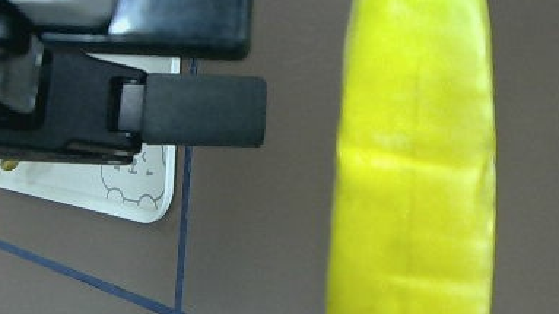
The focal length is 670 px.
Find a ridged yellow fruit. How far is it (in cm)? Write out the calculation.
Location: (412, 253)
Opposite edges: (337, 164), (494, 175)
Size in the image = sqrt((494 - 337)^2 + (175 - 164)^2) = 157 px
Actual size ≈ 2.9 cm
Depth = focal length * actual size / size in the image = 670 * 2.9 / 157 = 12.4 cm
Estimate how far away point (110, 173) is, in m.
0.690
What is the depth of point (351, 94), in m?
0.130
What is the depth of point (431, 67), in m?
0.125
